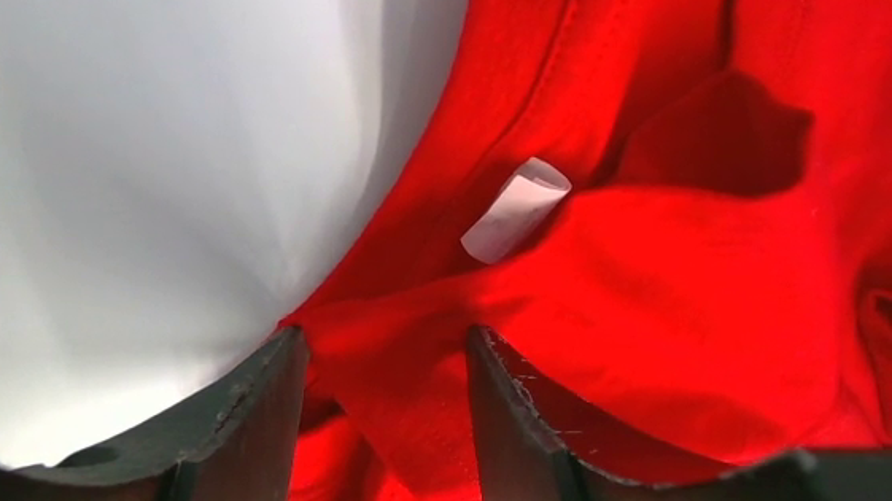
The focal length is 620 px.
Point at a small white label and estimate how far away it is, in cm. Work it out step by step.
Location: (514, 209)
Opposite edges: (475, 258), (553, 168)
Apparent size = √((553 − 475)² + (258 − 168)²) = 119 px
Actual size ≈ 2.7 cm
Depth = focal length × actual size ÷ apparent size = 620 × 2.7 ÷ 119 = 14.1 cm
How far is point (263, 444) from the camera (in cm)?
10.3
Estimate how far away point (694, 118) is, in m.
0.147
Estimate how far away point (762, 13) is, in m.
0.140
